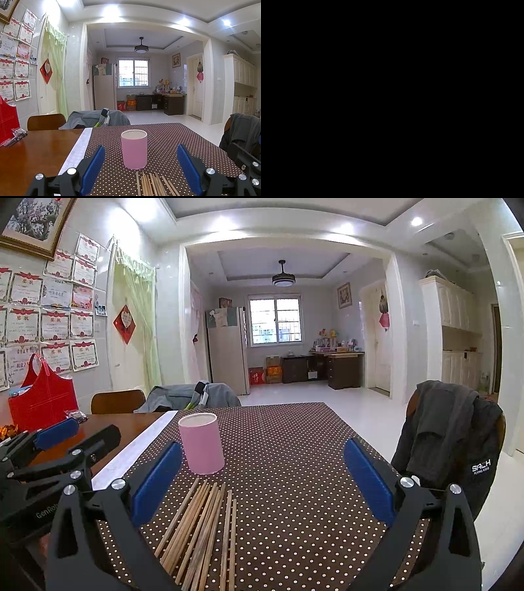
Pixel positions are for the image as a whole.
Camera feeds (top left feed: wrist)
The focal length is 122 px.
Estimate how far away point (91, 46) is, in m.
2.761
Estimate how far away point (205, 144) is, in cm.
51.0
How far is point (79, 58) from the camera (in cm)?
195.5
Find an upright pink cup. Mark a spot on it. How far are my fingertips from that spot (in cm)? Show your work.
Where the fingertips would meet: pixel (140, 146), depth ≈ 13.1 cm
Upright pink cup: pixel (134, 150), depth ≈ 36.0 cm
Ahead = object depth - fingertip depth = 36.0 - 13.1 = 22.9 cm
Right of the fingertips ≈ -1.9 cm
Down from the fingertips ≈ 7.2 cm
Total distance = √(ahead² + right² + down²) = √(22.9² + (-1.9)² + 7.2²) = 24.1 cm
